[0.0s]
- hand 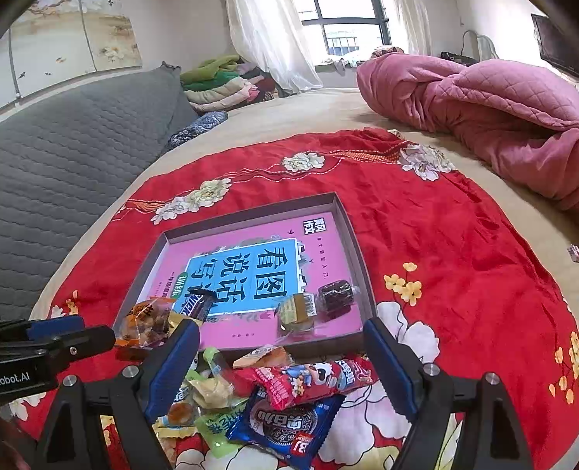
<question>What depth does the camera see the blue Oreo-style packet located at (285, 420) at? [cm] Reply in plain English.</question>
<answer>Looks like 13.5 centimeters.</answer>
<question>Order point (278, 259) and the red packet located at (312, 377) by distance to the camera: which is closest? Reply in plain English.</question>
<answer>Looks like the red packet located at (312, 377).</answer>
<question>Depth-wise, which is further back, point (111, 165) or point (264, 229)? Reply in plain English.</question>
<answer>Probably point (111, 165).</answer>
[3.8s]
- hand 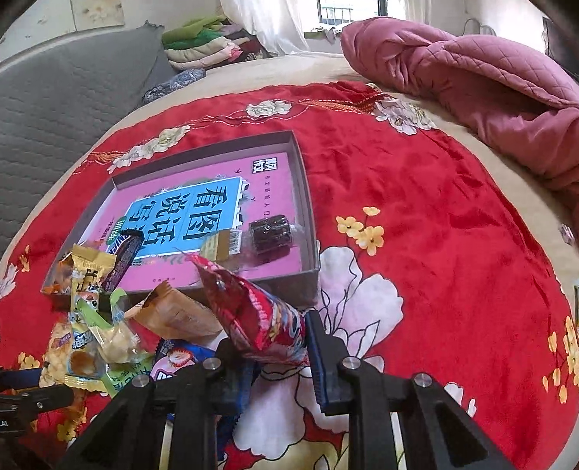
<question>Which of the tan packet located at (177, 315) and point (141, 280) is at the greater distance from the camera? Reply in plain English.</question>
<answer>Point (141, 280), it's more distant.</answer>
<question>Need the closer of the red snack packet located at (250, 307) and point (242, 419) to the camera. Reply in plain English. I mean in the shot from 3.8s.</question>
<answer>The red snack packet located at (250, 307) is closer.</answer>
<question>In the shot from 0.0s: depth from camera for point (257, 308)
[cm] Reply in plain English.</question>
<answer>24.7 centimeters.</answer>
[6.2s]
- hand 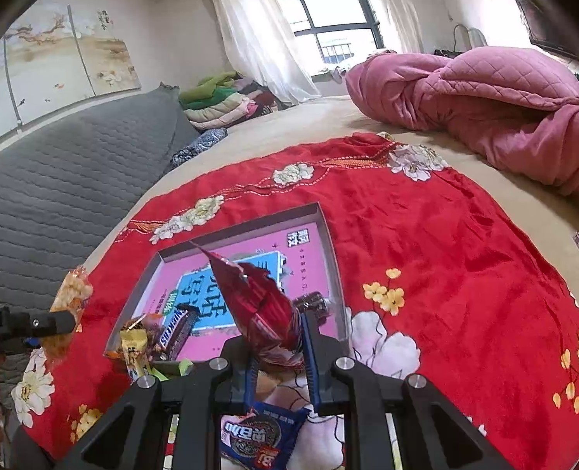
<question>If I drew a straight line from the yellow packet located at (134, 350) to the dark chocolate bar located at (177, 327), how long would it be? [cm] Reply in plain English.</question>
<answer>Around 6.8 centimeters.</answer>
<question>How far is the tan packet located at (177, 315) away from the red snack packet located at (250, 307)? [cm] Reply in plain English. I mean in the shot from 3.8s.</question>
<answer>Best guess: 5.9 centimeters.</answer>
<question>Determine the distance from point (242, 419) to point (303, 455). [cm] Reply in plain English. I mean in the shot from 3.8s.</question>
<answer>Close to 4.2 centimeters.</answer>
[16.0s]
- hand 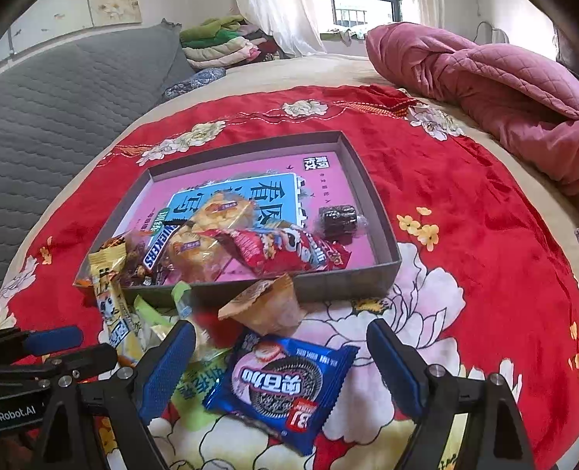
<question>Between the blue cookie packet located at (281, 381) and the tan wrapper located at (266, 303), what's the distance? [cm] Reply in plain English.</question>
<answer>Somewhere around 4.8 centimeters.</answer>
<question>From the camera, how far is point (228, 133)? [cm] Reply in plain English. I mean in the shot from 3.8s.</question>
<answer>37.5 centimeters.</answer>
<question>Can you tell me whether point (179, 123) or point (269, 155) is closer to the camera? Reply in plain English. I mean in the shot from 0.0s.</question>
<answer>Point (269, 155) is the nearer one.</answer>
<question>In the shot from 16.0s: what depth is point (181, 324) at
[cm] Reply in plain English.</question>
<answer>Looks like 9.8 centimeters.</answer>
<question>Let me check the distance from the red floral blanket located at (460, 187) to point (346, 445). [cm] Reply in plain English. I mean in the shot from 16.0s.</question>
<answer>That's roughly 28.7 centimeters.</answer>
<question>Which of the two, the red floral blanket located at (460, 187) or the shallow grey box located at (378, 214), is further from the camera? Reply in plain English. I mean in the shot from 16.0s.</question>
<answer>It's the red floral blanket.</answer>
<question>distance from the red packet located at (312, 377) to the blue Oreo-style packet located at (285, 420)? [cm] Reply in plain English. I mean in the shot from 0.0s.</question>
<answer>I get 5.0 centimeters.</answer>
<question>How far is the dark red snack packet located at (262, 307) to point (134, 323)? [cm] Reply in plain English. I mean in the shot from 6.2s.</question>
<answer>Around 25.3 centimeters, point to point.</answer>
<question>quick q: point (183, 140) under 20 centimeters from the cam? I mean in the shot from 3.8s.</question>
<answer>No</answer>
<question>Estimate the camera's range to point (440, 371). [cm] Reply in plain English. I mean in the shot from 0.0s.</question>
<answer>It's about 6.2 centimeters away.</answer>
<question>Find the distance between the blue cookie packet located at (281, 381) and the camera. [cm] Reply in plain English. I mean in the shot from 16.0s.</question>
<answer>It's 11.1 centimeters away.</answer>
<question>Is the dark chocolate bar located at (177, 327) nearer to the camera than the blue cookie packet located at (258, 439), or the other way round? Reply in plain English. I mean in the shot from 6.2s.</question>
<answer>The blue cookie packet is nearer the lens.</answer>
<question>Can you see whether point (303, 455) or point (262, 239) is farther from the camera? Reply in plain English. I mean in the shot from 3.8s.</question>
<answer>Point (262, 239), it's more distant.</answer>
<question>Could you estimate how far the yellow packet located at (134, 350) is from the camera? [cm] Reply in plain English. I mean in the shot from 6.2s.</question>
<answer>Maybe 17.3 centimeters.</answer>
